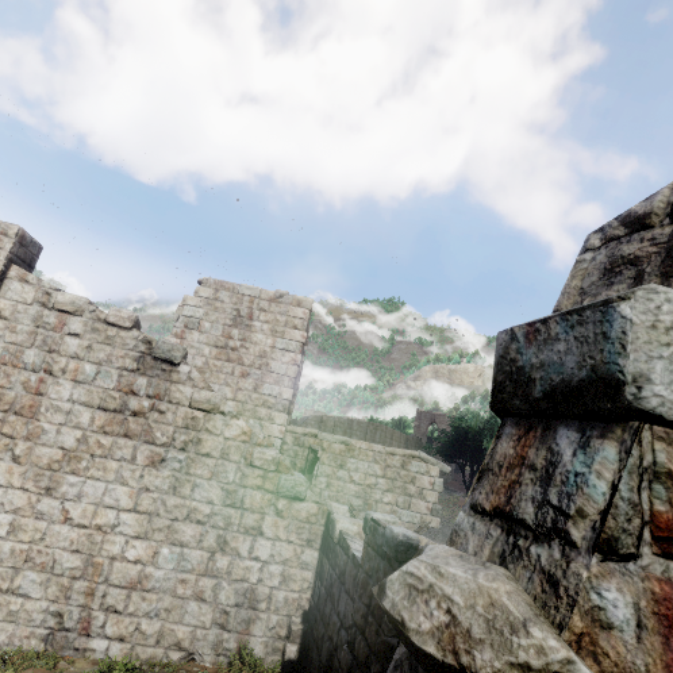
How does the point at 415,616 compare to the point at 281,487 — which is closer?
the point at 415,616

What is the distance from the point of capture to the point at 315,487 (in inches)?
608

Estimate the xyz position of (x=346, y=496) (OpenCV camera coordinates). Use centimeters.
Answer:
(31, 564, 1546)

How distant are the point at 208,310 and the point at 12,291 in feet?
21.4

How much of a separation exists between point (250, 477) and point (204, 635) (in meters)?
3.22

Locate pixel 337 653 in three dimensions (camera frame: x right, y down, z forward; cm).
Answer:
(-1, 528, 737)

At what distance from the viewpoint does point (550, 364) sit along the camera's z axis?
1.92 meters

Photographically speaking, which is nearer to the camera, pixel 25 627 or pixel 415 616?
pixel 415 616

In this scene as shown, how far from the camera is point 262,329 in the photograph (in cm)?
1535

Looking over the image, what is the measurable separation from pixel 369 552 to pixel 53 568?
690cm

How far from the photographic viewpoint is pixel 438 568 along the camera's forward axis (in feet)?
5.18

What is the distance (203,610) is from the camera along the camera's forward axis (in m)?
9.12

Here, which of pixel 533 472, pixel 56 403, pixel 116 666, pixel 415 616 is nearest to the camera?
pixel 415 616

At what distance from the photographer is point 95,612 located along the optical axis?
8.62 metres

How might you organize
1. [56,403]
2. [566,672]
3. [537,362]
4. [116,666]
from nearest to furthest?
1. [566,672]
2. [537,362]
3. [116,666]
4. [56,403]

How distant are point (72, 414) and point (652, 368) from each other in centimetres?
1040

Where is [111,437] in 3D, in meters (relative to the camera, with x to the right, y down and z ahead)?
(-4.97, 2.22, 9.29)

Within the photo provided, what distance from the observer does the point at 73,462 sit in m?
9.01

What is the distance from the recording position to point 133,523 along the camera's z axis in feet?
29.7

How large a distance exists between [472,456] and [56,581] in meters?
50.7

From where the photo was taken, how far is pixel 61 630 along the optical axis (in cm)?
844

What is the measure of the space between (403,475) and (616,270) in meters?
14.7

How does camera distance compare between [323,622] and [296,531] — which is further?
[296,531]
